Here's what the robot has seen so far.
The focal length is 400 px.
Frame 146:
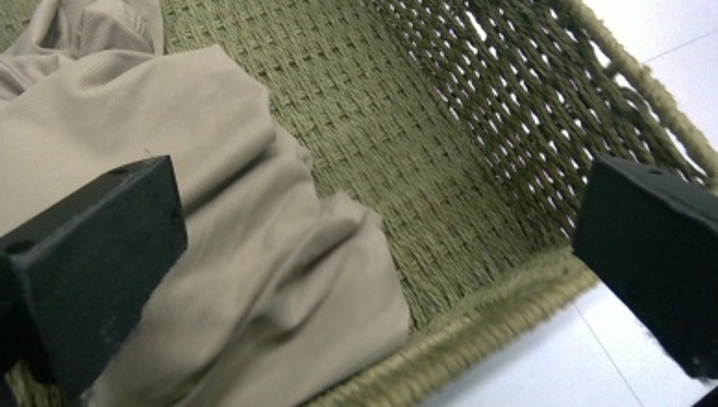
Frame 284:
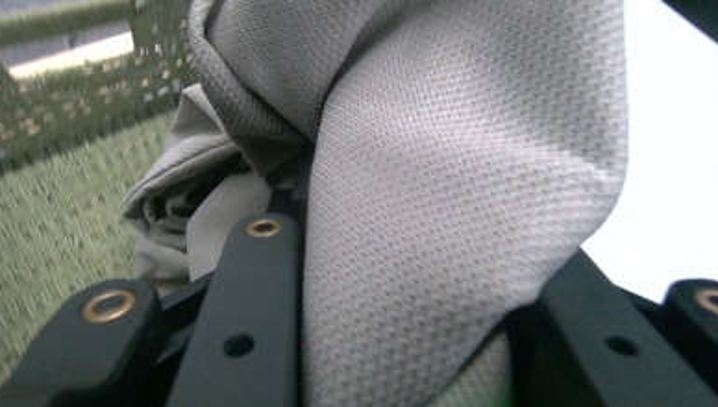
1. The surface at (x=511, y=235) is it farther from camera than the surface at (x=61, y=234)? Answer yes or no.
no
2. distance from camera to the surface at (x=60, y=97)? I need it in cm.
28.0
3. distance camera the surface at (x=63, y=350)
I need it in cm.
5.3
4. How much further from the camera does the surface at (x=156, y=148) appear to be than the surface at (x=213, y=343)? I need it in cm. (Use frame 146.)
3.9
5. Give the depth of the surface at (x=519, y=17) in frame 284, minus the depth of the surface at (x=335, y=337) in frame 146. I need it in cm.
-8.2
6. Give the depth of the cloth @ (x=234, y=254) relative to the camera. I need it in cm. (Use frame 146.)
14.6
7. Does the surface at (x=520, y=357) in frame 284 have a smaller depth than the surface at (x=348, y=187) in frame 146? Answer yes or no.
yes
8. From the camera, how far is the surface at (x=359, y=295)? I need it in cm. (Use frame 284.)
6.4
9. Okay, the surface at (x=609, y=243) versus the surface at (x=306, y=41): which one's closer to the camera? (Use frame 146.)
surface at (x=609, y=243)
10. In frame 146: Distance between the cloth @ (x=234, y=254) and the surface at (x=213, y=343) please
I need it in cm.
3.1
